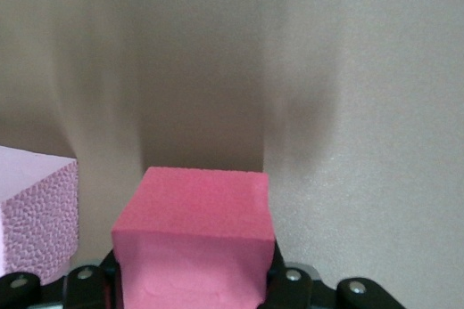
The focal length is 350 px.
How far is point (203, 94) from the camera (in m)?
0.180
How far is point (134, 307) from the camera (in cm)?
13.1
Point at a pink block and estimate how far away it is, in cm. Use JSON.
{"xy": [194, 237], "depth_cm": 12.2}
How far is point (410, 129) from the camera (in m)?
0.168
